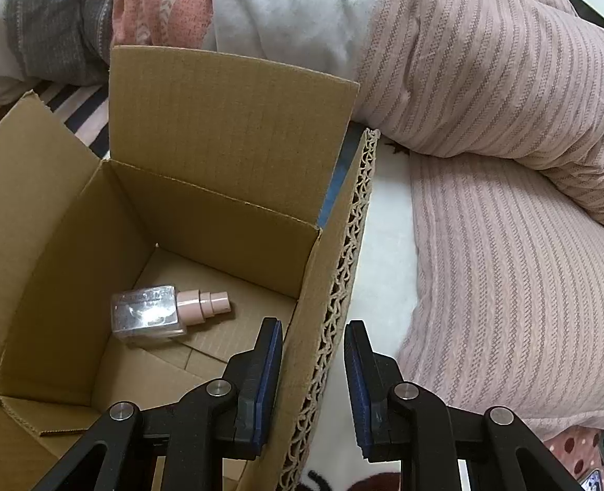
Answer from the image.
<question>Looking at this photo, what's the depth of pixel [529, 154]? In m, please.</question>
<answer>0.230</answer>
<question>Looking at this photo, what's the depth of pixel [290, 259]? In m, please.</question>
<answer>0.194</answer>
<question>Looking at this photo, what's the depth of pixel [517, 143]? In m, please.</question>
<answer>0.224</answer>
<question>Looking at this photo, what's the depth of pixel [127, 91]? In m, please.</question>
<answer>0.128</answer>
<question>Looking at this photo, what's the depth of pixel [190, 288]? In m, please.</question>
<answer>0.235</answer>
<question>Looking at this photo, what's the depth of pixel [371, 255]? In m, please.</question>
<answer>0.282</answer>
